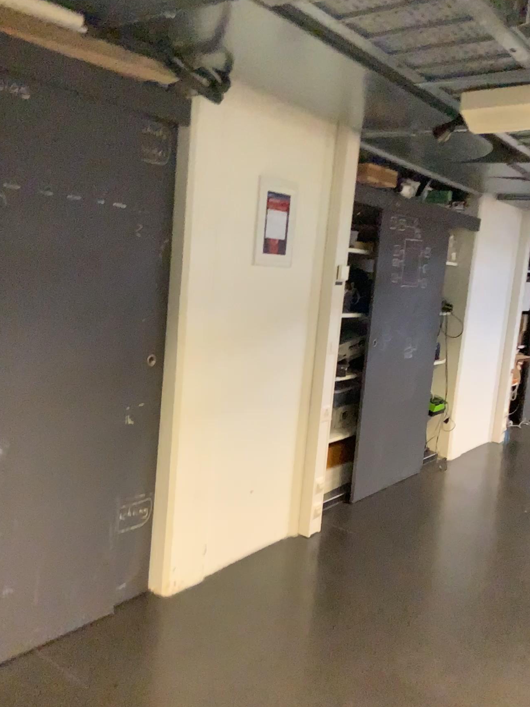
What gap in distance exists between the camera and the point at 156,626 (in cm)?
266

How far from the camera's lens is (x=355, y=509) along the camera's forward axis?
4187 mm

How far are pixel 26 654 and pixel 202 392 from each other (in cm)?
122

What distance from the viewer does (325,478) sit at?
417 cm

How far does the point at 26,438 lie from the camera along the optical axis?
2.28m

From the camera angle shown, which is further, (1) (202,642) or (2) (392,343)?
(2) (392,343)

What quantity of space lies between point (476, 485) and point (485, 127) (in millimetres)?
3330

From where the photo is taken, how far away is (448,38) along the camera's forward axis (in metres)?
1.74

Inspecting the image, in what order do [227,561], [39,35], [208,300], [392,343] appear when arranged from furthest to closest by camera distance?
[392,343] → [227,561] → [208,300] → [39,35]

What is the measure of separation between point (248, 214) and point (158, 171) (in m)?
0.53

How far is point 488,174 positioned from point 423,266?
714mm

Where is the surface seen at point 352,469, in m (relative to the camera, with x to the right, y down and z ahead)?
(0.58, 0.76, 4.31)

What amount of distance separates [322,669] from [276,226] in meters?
1.95

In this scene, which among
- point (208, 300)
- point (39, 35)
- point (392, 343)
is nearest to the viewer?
point (39, 35)

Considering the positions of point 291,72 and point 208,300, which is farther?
point 208,300

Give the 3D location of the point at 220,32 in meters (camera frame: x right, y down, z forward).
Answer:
(-0.14, -0.99, 2.02)

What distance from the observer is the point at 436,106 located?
8.33 feet

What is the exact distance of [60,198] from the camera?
2.25 m

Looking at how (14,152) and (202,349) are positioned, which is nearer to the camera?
(14,152)

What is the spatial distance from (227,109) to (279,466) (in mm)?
1820

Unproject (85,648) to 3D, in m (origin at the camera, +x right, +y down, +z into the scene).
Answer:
(-0.68, 1.11, 2.47)

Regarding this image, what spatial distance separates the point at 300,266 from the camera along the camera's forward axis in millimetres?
3397

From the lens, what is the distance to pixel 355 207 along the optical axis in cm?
404
